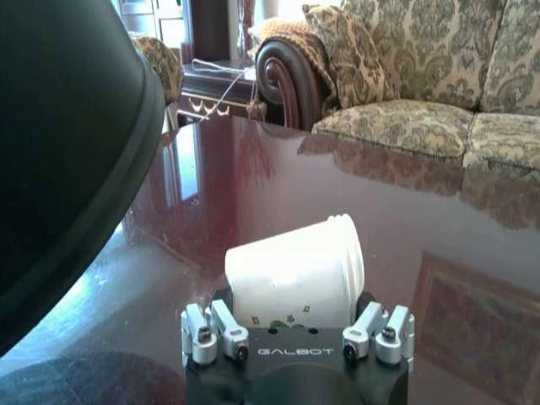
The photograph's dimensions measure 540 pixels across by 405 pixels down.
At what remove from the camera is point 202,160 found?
22.51 inches

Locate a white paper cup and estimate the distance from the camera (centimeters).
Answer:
[295,274], 17.7 centimeters

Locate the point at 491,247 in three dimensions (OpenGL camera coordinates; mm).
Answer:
(286, -40, -354)

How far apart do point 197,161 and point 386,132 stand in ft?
2.280

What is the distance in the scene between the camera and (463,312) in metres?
0.271

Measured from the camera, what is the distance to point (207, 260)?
33.1 centimetres

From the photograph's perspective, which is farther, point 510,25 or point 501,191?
point 510,25

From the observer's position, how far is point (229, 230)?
381mm

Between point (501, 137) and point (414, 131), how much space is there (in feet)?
0.829

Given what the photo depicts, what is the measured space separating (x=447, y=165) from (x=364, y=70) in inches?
29.18

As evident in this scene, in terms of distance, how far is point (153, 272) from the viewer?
0.313 meters

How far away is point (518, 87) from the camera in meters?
1.154

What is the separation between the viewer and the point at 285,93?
1184 mm

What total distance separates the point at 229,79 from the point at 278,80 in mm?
418

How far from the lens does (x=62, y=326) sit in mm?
254

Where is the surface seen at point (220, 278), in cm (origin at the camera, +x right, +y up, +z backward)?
(-5.7, -6.0, -30.6)

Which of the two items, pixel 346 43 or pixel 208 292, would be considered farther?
pixel 346 43

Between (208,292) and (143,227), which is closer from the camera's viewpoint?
(208,292)
